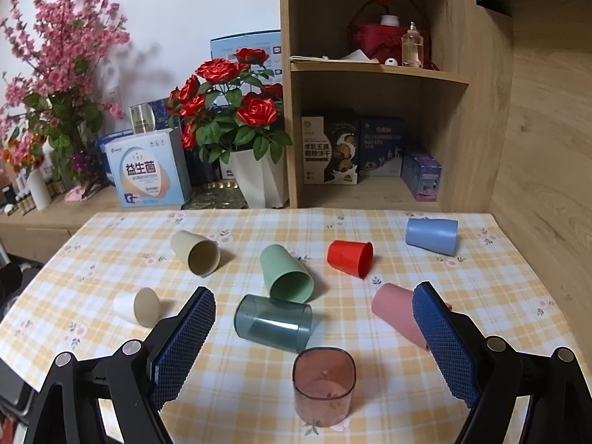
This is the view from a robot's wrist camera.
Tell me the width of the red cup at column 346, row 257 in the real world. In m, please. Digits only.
0.055
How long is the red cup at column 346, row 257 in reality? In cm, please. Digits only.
8.1
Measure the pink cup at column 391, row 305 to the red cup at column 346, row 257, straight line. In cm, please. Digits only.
12.5
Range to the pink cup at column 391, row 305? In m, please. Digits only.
0.359
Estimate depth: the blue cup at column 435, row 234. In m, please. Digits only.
0.502
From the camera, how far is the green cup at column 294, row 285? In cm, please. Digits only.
44.3
